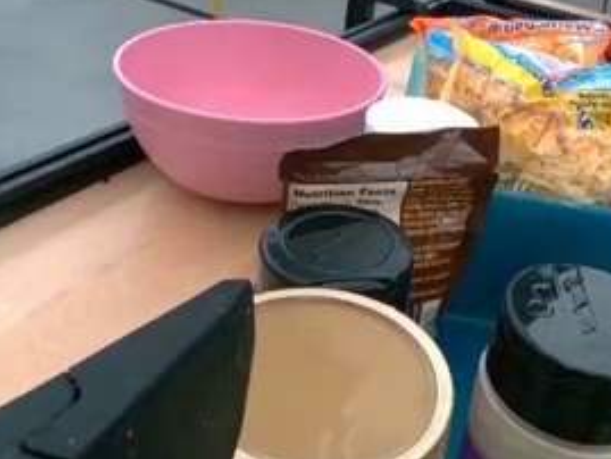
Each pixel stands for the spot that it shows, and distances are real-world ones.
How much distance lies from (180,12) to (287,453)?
135.30 inches

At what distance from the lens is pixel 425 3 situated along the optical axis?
0.733 meters

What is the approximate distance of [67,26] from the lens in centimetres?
315.9

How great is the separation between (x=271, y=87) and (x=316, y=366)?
32.1cm

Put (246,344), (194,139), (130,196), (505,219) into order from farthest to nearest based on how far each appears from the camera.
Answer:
(130,196)
(194,139)
(505,219)
(246,344)

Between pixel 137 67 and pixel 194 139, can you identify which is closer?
pixel 194 139

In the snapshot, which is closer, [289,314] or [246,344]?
[246,344]

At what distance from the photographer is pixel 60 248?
380 mm

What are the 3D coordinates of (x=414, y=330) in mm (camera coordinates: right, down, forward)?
(26, 24, 175)

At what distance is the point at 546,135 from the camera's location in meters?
0.323

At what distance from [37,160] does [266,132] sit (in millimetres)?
142

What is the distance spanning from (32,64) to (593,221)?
9.128ft

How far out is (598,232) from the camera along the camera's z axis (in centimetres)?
31.5

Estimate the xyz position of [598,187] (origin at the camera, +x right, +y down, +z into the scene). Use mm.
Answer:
(132, -19, 321)

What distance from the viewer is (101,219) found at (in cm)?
40.5

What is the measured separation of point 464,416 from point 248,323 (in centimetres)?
21.3

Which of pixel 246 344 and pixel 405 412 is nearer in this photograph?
pixel 246 344

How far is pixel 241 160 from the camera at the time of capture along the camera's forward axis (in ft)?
1.224

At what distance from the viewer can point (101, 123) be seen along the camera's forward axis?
2.444 meters

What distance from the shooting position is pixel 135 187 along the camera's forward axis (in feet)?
1.425

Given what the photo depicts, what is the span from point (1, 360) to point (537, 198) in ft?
0.770

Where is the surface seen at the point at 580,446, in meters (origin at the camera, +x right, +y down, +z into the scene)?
(0.065, 0.051, 0.173)

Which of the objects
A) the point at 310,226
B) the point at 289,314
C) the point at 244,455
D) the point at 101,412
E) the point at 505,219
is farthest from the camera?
the point at 505,219
